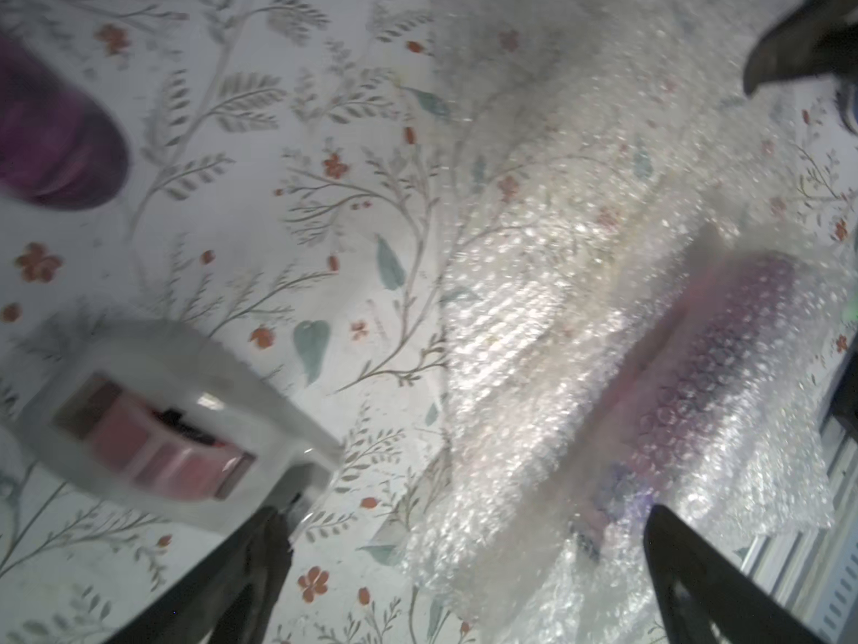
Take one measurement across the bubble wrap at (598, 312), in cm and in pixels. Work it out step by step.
True size ≈ 23.7 cm
Endpoints: (441, 303), (827, 326)
Size in the image = √((827 - 441)² + (326 - 303)²) = 387 px
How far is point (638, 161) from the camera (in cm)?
26.4
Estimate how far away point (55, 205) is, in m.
0.170
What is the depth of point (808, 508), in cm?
29.1
